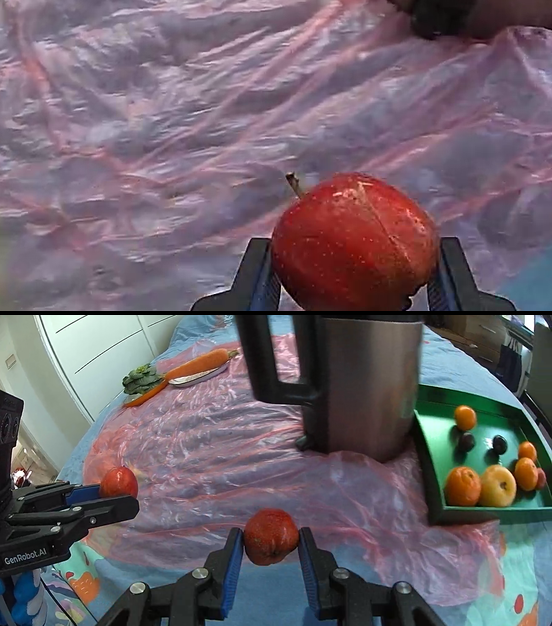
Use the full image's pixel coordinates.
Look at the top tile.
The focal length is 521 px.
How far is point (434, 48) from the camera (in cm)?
27.7
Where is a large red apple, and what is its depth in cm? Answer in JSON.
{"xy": [355, 264], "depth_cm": 9.8}
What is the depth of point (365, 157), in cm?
23.0
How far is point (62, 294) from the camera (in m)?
0.173
